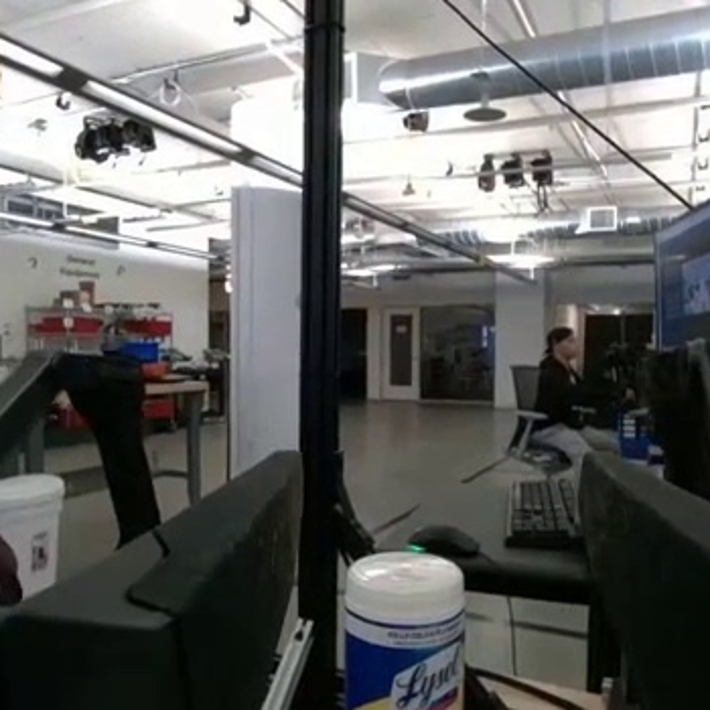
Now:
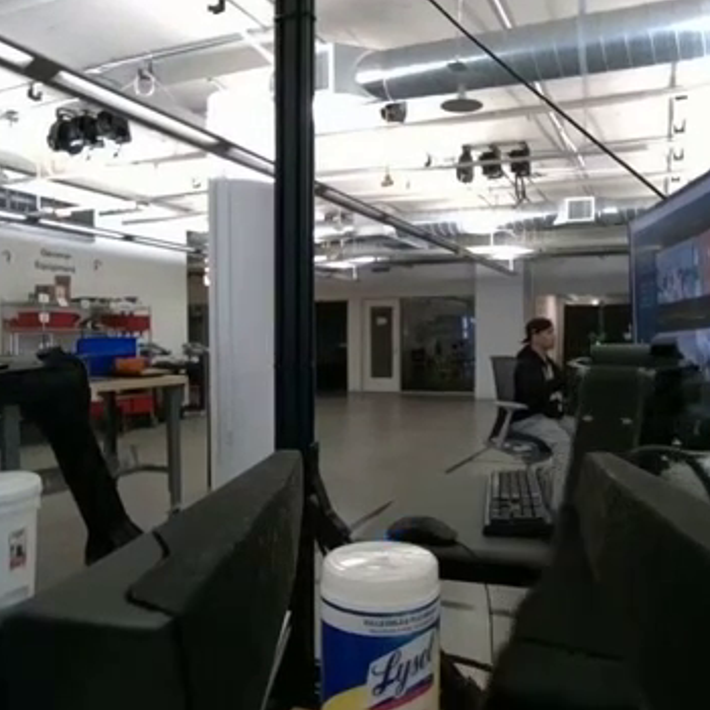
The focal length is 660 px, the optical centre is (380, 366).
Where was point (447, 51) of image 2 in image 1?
[470, 61]
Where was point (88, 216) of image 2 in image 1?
[112, 222]
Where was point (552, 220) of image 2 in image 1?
[574, 229]
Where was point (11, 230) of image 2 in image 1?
[37, 236]
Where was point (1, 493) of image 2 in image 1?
[23, 496]
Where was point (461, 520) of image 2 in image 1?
[483, 531]
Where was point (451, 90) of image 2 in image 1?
[474, 99]
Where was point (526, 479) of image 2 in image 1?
[548, 490]
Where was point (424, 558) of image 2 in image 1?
[449, 570]
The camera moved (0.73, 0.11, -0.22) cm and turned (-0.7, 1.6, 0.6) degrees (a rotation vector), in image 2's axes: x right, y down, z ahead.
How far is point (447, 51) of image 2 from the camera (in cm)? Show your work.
Match in image 1: (470, 61)
Lens distortion: small
Without the rotation = (470, 61) rotated by (0.7, -1.6, -0.6) degrees = (449, 51)
Parallax in x = 449 − 447 = 2 px, too small to triangulate
Depth by eye ≈ 348.3 cm
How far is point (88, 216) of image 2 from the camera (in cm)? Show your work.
Match in image 1: (112, 222)
Lens distortion: small
Without the rotation = (112, 222) rotated by (0.7, -1.6, -0.6) degrees = (88, 215)
Parallax in y = 215 − 216 = -1 px, too small to triangulate
Depth by eye ≈ 589.3 cm
